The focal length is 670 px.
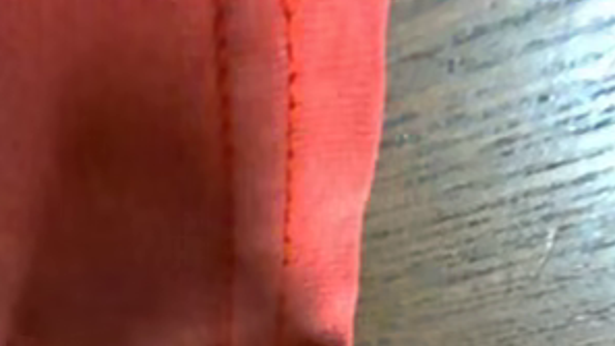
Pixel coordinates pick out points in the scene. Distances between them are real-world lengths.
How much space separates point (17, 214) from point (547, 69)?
5.9 centimetres

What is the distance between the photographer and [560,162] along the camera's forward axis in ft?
0.26

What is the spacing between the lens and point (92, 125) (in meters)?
0.07

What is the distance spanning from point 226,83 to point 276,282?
0.082ft

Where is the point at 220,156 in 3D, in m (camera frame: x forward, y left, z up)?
(0.073, 0.009, 0.002)

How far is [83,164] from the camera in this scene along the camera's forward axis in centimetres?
7.3

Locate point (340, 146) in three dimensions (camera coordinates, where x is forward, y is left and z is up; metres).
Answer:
(0.073, -0.003, 0.003)

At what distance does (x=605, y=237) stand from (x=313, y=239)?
33mm

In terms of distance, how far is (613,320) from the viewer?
9.0cm

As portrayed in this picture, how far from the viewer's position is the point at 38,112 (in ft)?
0.23

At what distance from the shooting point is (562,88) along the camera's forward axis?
0.07m

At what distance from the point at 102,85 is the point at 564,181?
5.0 centimetres

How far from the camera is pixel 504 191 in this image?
0.08 m

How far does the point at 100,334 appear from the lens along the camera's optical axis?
0.08 m

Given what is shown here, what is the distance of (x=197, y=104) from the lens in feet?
0.23

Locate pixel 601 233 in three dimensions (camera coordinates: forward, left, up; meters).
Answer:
(0.083, -0.032, -0.007)

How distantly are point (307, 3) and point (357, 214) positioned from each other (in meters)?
0.03
